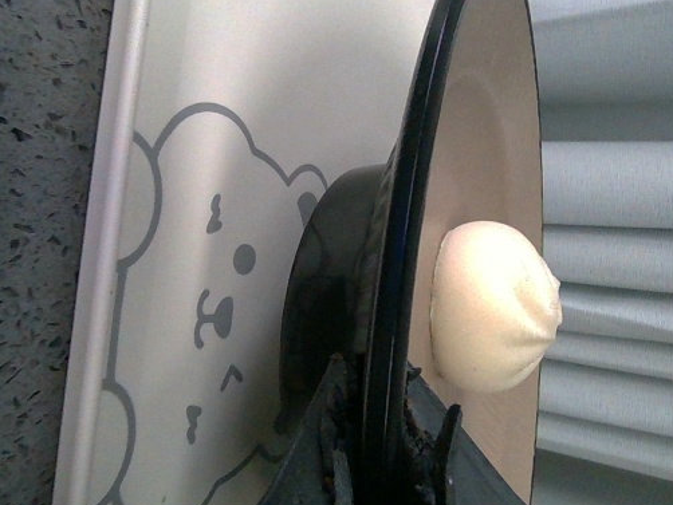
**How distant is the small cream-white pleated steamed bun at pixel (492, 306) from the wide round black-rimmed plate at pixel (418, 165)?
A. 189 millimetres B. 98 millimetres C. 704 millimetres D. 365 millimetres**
B

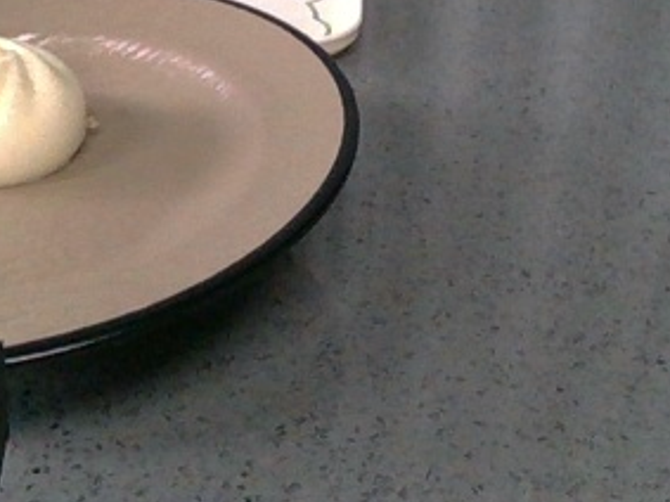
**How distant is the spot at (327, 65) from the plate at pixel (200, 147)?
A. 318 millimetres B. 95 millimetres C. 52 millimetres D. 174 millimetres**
C

